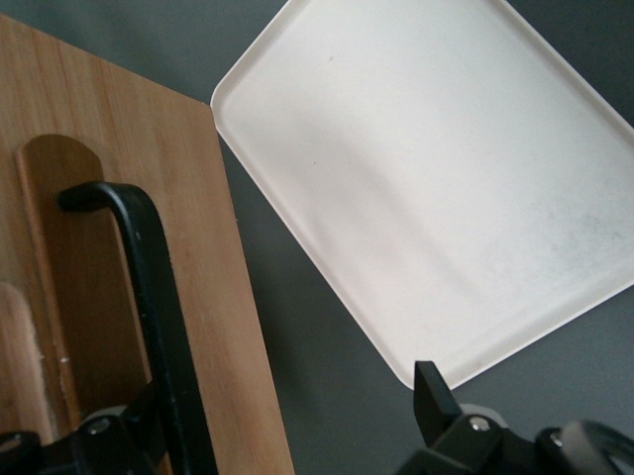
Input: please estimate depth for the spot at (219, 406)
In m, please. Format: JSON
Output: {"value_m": 0.179}
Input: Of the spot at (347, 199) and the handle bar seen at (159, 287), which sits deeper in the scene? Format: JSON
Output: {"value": "spot at (347, 199)"}
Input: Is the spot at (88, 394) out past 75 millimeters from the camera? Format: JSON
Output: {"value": true}
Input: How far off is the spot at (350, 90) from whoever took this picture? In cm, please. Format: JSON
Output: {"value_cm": 36.7}
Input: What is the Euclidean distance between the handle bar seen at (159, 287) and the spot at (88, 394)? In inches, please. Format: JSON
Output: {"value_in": 1.9}
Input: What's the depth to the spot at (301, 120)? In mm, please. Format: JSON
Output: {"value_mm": 389}
